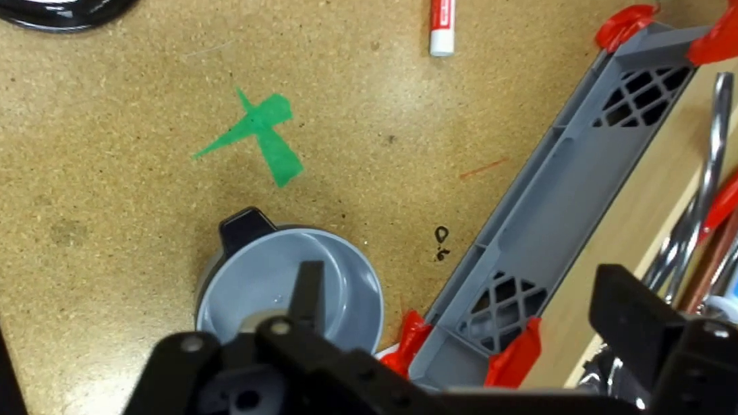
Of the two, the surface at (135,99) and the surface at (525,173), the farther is the surface at (525,173).
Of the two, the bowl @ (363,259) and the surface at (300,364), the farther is the bowl @ (363,259).
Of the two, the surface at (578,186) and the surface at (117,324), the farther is the surface at (578,186).
